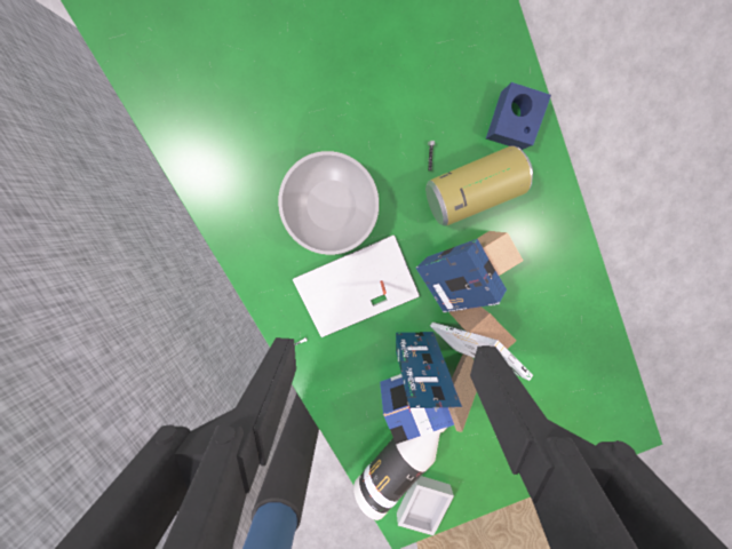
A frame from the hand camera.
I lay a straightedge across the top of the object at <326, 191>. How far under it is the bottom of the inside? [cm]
3.4
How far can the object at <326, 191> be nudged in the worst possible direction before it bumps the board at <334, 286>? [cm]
2.3
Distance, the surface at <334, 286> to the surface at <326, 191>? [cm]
14.1
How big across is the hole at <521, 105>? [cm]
2.8
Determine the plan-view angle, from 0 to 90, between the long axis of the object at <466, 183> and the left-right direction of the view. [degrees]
22
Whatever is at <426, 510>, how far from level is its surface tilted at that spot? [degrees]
0
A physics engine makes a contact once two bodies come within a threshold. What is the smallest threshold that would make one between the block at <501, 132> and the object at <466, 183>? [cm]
1.2
